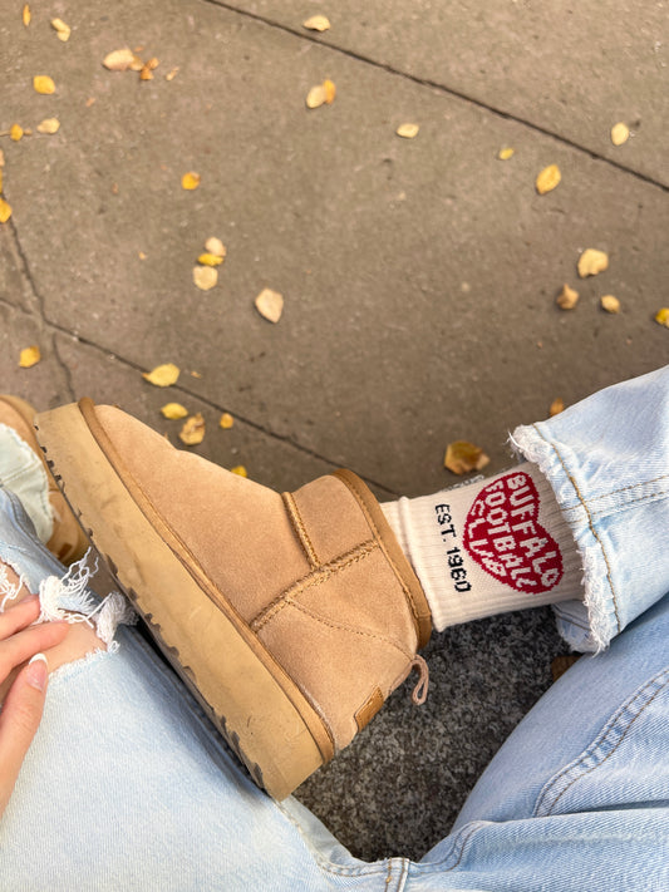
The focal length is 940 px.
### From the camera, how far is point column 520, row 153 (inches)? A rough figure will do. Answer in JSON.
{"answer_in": 29}

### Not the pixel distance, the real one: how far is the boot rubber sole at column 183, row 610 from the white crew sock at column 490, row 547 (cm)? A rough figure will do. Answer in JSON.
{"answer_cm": 18}

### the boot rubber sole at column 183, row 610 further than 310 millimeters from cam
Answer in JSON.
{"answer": true}

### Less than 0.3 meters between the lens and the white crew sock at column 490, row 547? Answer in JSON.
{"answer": false}

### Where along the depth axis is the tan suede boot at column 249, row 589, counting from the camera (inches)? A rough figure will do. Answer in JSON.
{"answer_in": 22}

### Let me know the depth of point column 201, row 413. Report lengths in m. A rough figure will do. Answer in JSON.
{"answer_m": 0.71}

